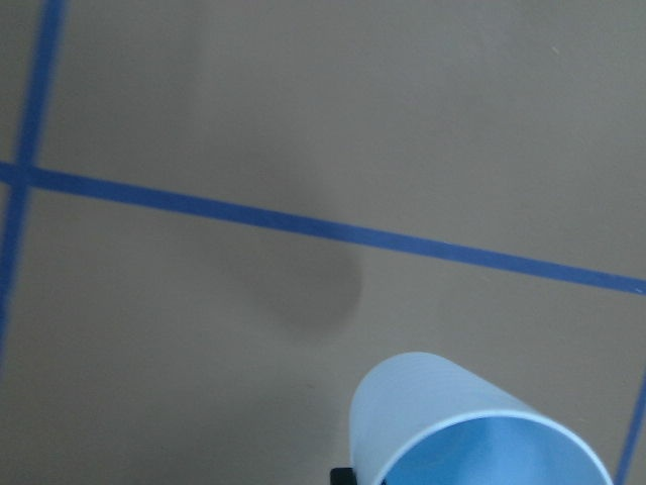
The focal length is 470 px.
<question>How far from the camera would you say the spot at pixel (267, 229) is, in millimetres? No need to be exact.</question>
<answer>256</answer>
<question>What's the as-the-crow-flies distance from the spot at pixel (104, 116) to the spot at pixel (507, 290), in millimetres? No need to be exact.</question>
<answer>247</answer>
<question>is the spot at pixel (507, 290) closer than 200 mm to the camera
Yes or no?</question>
<answer>no</answer>
<question>Say the depth of the spot at pixel (407, 161). I need it in millimetres. No need to be exact.</question>
<answer>267</answer>
<question>What distance is there between the spot at pixel (468, 163) and the spot at pixel (267, 229), in millimetres? No need to be exact.</question>
<answer>123</answer>
<question>I'm wondering how far the spot at pixel (407, 161) is from the spot at pixel (315, 96). I need it in millimetres. No need to be exact.</question>
<answer>63</answer>
